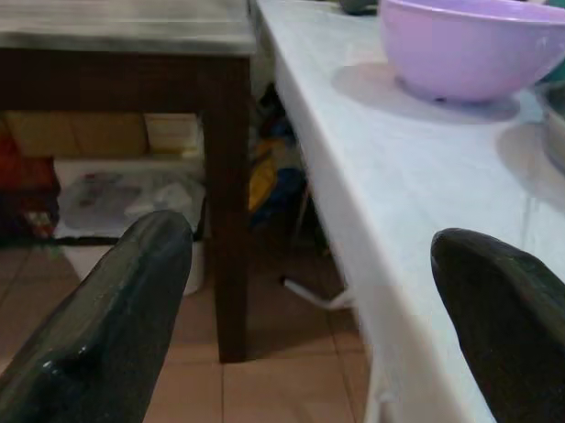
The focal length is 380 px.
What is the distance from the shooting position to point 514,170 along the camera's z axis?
0.215 m

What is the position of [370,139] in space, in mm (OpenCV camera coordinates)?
(56, -46, 236)

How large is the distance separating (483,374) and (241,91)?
433mm

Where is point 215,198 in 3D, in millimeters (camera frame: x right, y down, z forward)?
(-101, -20, 558)

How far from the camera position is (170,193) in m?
0.892

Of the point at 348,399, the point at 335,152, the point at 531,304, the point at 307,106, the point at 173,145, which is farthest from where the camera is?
the point at 173,145

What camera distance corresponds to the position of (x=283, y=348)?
90.1cm

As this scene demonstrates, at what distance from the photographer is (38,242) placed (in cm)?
111.8

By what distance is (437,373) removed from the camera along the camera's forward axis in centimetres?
10.9

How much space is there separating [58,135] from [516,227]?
1.024m

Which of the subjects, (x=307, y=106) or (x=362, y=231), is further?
(x=307, y=106)

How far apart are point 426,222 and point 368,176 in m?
0.044

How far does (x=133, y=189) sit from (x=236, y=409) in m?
0.559

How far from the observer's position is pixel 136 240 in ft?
0.259

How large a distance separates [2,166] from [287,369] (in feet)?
2.966

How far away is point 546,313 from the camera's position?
0.062 metres

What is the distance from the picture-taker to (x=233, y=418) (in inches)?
30.48

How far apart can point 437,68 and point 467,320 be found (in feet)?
0.758

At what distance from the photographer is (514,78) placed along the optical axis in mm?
244

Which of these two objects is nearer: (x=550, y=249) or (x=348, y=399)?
(x=550, y=249)

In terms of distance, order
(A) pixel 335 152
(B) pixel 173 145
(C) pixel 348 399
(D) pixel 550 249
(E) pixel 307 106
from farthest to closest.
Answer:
(B) pixel 173 145 > (C) pixel 348 399 > (E) pixel 307 106 > (A) pixel 335 152 > (D) pixel 550 249

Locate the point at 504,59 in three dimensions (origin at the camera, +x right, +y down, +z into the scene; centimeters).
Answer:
(14.2, -9.7, 23.4)

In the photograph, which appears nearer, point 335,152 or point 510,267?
point 510,267
